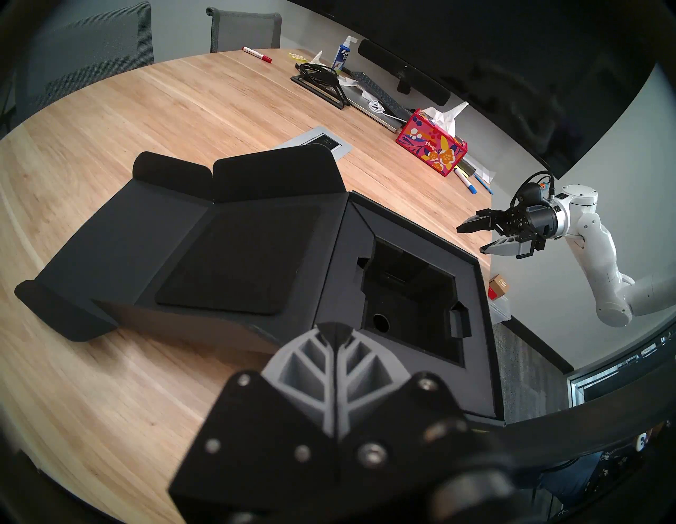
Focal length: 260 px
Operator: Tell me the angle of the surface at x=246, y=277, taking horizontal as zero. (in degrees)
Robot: 35
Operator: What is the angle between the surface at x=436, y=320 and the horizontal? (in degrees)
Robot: 89
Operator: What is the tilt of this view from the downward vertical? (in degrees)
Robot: 43
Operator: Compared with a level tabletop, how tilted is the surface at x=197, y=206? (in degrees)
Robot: 15
